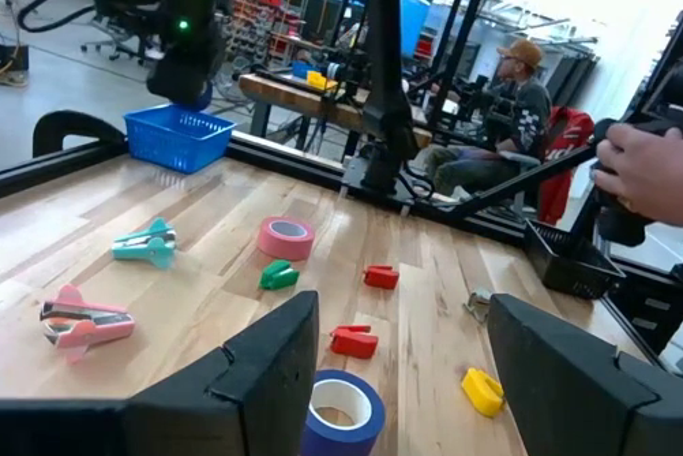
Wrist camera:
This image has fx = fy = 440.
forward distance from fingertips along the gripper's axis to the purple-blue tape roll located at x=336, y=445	11.8 centimeters
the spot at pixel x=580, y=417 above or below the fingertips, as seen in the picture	below
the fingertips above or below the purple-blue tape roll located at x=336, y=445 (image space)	above
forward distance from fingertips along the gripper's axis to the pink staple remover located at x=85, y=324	16.9 centimeters
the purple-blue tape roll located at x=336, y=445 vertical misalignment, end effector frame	15.5 centimeters down
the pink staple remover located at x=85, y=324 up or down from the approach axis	down
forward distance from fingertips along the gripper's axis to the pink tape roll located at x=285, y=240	37.0 centimeters
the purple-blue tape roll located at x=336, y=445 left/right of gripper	left
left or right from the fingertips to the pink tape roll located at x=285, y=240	left
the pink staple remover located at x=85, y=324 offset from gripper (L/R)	20.7 centimeters left
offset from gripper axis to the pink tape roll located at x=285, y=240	10.5 centimeters left, 11.0 centimeters down
